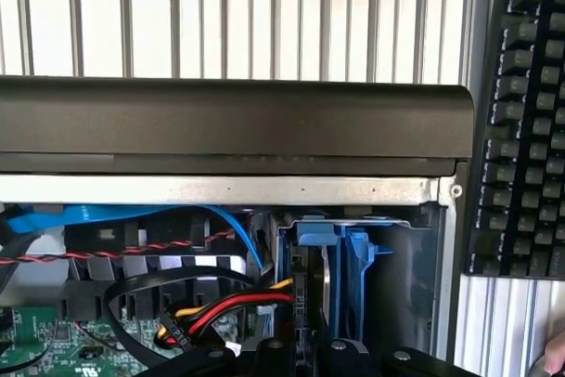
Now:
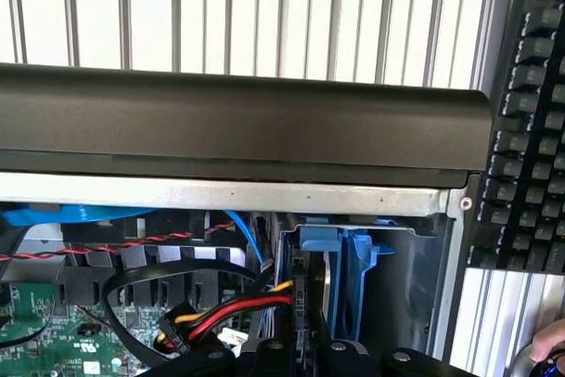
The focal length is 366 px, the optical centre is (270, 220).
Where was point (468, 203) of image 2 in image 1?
[458, 191]
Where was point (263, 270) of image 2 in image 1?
[263, 274]
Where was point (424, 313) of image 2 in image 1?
[426, 310]
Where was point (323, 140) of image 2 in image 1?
[314, 134]
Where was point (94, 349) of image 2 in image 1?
[95, 374]
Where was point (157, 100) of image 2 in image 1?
[155, 102]
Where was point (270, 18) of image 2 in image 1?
[263, 43]
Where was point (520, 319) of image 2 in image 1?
[530, 330]
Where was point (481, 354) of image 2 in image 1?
[494, 367]
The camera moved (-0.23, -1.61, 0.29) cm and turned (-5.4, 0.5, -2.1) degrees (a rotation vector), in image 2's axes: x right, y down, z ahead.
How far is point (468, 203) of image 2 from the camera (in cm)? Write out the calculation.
Match in image 1: (458, 191)
Lens distortion: small
Without the rotation = (458, 191) rotated by (5.4, -0.5, 2.1) degrees = (458, 163)
Shift in y = 163 - 203 = -40 px
Pixels from centre = 163 - 220 = -57 px
Depth = (focal length * move down - pixels from centre * move ahead) / shift = (366 * (-1.61) - (-57) * 0.29) / (-40) = (-589.26 - (-16.53)) / (-40) = -572.73 / (-40) = 14.3 cm
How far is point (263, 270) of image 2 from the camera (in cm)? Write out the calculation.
Match in image 1: (263, 274)
Lens distortion: small
Without the rotation = (263, 274) rotated by (5.4, -0.5, 2.1) degrees = (259, 239)
Shift in y = 239 - 270 = -31 px
Pixels from centre = 239 - 220 = 19 px
Depth = (focal length * move down - pixels from centre * move ahead) / shift = (366 * (-1.61) - 19 * 0.29) / (-31) = (-589.26 - 5.51) / (-31) = -594.77 / (-31) = 19.2 cm
